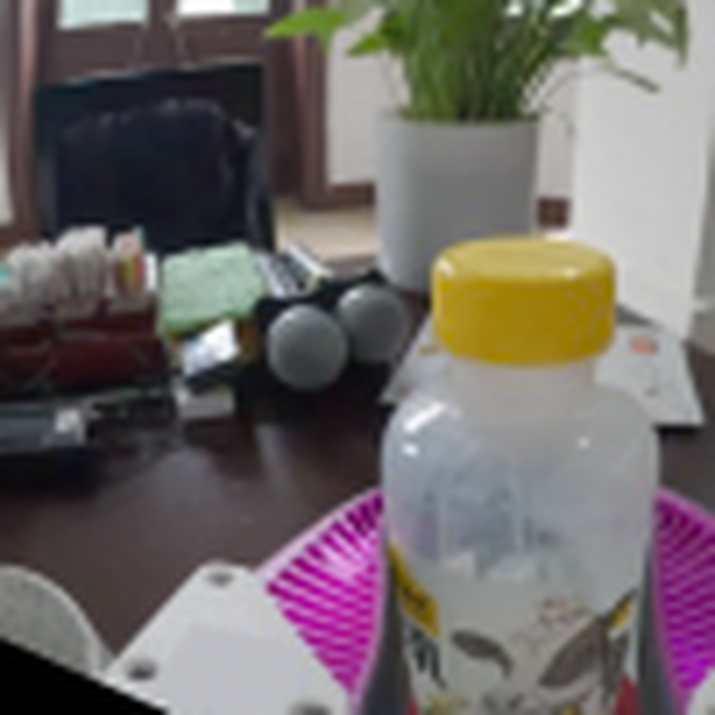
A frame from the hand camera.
* **larger camera distance the surface at (315, 130) or the surface at (506, 378):** The surface at (315, 130)
* **deeper of the surface at (506, 534) and the surface at (145, 31):** The surface at (145, 31)
* **the surface at (300, 307) or the surface at (690, 711) farther away:** The surface at (300, 307)
* **3D distance between the surface at (145, 31) and the surface at (690, 711):** 141 inches
